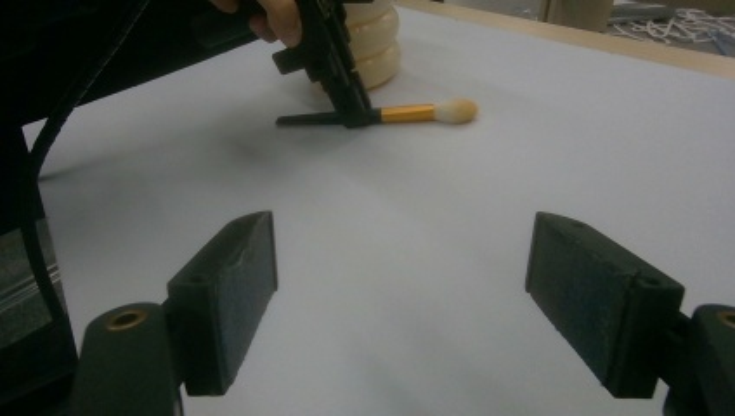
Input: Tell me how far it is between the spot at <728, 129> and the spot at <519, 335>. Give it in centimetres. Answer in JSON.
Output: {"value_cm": 24.1}
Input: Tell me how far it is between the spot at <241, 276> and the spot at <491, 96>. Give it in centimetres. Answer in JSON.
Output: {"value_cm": 32.5}
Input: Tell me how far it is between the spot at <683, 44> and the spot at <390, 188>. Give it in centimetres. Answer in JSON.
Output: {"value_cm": 217.7}
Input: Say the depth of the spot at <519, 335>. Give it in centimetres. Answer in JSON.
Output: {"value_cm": 18.5}
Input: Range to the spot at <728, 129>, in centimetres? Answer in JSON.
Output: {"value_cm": 27.3}
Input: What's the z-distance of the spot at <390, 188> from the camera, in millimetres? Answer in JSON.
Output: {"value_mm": 274}
